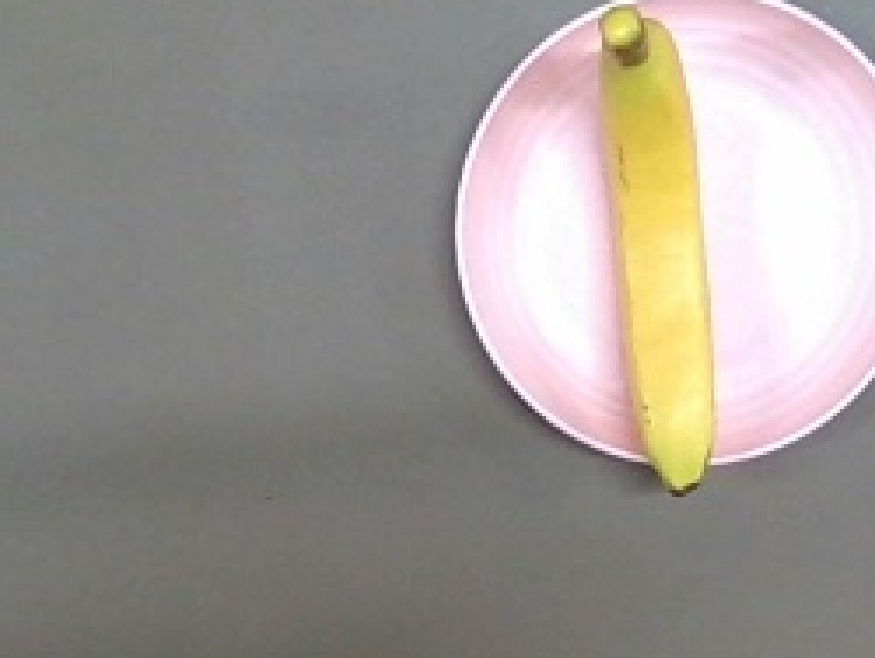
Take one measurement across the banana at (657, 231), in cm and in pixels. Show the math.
True span ≈ 19.3 cm
Edge pixels: (637, 11), (682, 491)
Apparent span = sqrt((682 - 637)^2 + (491 - 11)^2) = 482 px
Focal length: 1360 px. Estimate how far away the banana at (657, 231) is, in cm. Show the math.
Depth = focal length * true span / apparent span = 1360 * 19.3 / 482 = 54.5 cm
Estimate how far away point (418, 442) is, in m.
0.611
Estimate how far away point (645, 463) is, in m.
0.591
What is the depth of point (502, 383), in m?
0.605
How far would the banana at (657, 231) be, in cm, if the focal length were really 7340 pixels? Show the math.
Depth = focal length * true span / apparent span = 7340 * 19.3 / 482 = 293.9 cm
